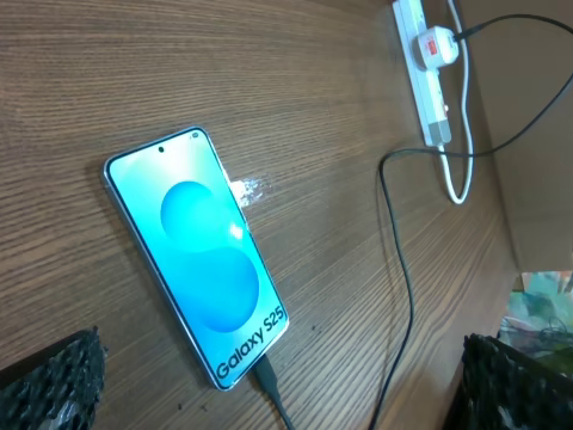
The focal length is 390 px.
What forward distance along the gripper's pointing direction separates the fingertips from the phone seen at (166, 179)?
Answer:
12.8 cm.
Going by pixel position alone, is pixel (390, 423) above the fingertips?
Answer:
No.
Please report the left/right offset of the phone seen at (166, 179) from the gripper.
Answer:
Left: 6.8 cm.
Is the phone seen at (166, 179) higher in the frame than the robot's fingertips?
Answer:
Yes.
